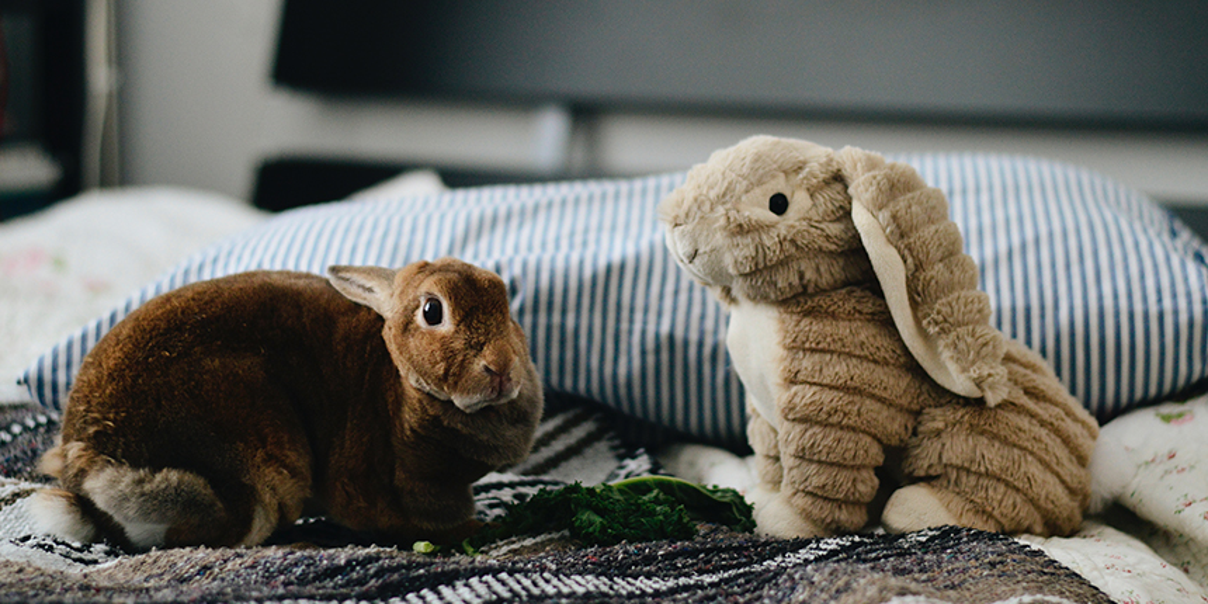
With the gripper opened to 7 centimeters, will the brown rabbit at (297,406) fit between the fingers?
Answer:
no
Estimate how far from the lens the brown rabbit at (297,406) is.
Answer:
64.6 centimeters
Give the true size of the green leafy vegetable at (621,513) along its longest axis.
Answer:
18.4 centimeters
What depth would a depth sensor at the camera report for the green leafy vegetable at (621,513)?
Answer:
68.1 centimeters
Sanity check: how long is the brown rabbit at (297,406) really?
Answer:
28.8 centimeters
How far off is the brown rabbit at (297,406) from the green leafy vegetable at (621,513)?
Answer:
21.0 centimeters
